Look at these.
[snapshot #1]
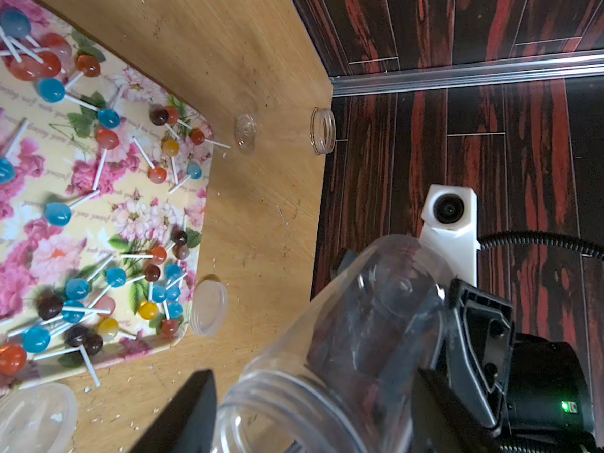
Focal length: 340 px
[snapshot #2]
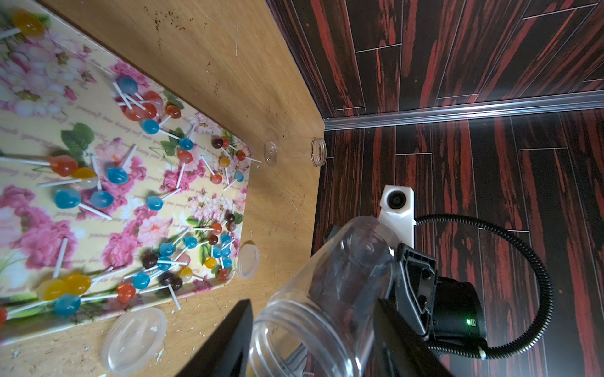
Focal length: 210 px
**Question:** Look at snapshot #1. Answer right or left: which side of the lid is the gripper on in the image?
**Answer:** Right.

